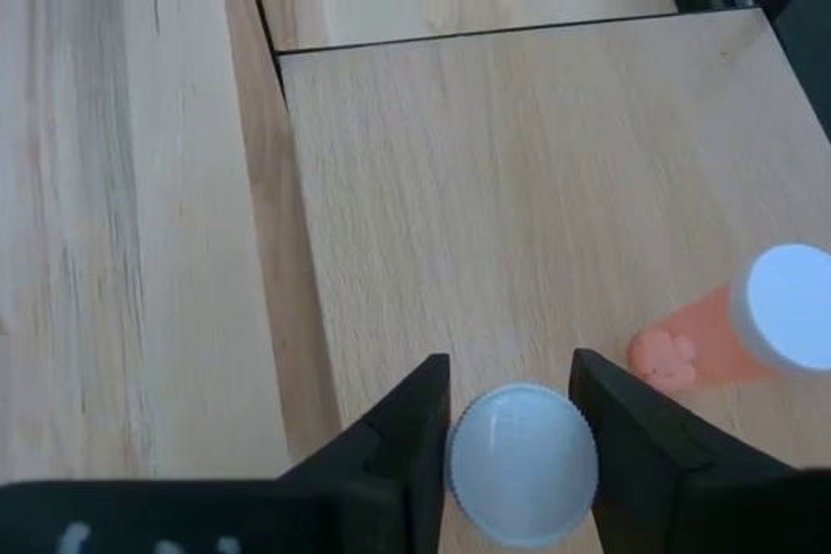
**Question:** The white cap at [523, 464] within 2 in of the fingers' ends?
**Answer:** Yes.

